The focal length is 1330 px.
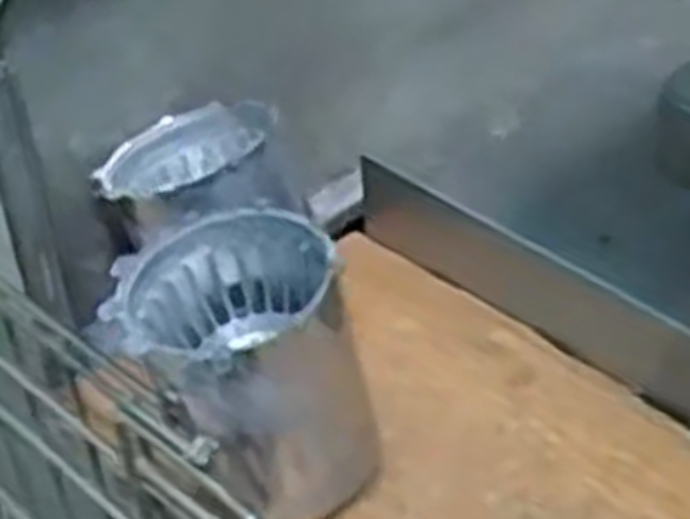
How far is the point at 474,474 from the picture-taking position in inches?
24.39

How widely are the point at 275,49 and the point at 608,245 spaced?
0.218m

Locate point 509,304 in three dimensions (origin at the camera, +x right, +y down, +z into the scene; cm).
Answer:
(8.5, 2.3, 68.9)

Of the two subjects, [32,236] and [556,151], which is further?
[556,151]

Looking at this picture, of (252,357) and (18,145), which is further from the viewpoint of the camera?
(18,145)

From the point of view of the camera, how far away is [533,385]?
657mm

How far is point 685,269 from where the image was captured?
615 millimetres

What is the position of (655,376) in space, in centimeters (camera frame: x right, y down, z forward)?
(14.8, 5.5, 63.8)

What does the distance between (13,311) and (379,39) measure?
0.904 feet

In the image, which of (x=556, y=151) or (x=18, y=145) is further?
(x=556, y=151)

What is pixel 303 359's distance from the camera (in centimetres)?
54.1

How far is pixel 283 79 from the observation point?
0.753 metres

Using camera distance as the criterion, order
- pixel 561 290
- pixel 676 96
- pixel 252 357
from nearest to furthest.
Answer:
pixel 252 357 → pixel 676 96 → pixel 561 290

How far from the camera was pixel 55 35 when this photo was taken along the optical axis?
624mm

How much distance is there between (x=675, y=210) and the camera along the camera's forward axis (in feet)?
2.035

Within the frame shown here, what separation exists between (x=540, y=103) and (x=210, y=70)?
180 mm

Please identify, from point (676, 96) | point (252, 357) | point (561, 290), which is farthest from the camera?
point (561, 290)

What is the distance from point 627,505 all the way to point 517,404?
7.7 cm

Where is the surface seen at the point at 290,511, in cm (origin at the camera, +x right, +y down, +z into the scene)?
(-2.3, 10.8, 57.8)

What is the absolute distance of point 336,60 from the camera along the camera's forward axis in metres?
0.767

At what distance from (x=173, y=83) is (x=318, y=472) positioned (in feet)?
0.786

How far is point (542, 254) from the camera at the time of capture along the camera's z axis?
68.6 centimetres

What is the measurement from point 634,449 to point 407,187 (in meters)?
0.195
